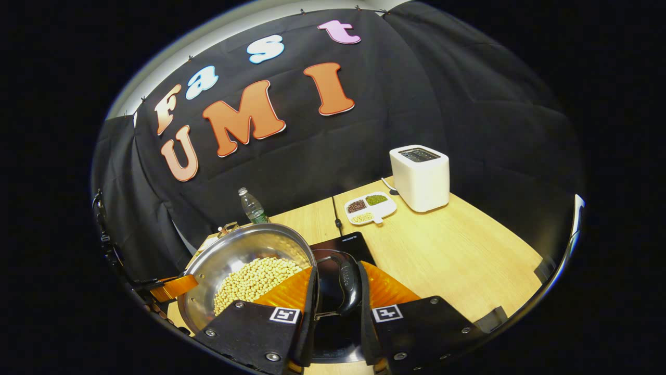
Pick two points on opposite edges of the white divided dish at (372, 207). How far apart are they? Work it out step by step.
True span ~ 16.8 cm
Edge pixels: (347, 218), (394, 201)
Span in the image = sqrt((394 - 347)**2 + (218 - 201)**2) = 50 px
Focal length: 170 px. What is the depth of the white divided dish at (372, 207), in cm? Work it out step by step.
Distance from the camera = focal length * true span / span in the image = 170 * 16.8 / 50 = 57.1 cm
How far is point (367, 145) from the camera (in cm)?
75.4
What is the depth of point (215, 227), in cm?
81.2
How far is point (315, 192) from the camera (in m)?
0.824
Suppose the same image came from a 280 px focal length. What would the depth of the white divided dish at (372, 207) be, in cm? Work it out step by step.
Distance from the camera = focal length * true span / span in the image = 280 * 16.8 / 50 = 94.1 cm
